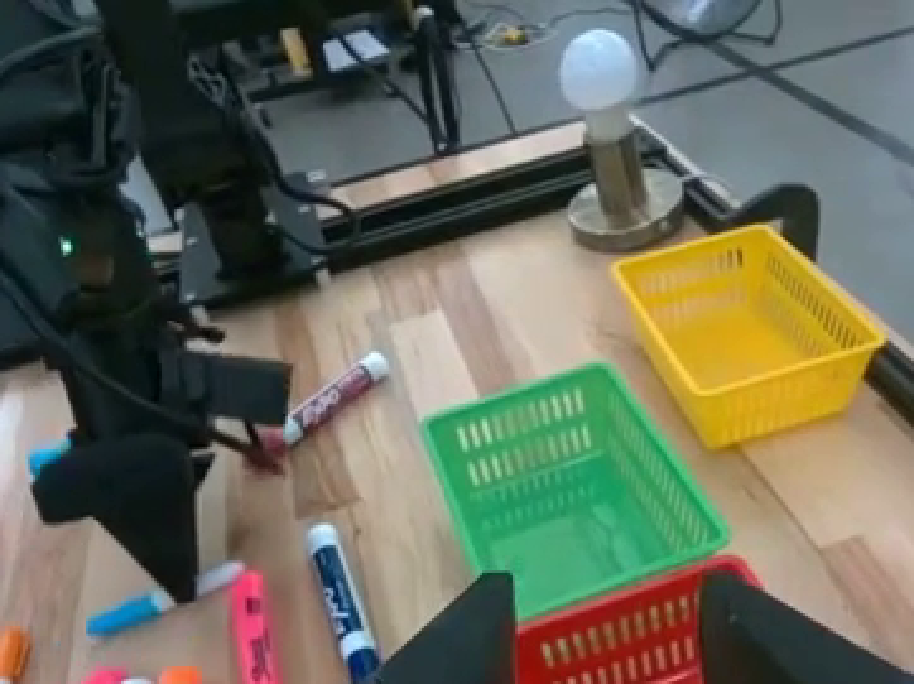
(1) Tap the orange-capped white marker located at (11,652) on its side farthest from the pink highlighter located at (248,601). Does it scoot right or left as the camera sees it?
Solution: right
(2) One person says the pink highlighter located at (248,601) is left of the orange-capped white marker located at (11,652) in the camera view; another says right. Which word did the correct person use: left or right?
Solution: right
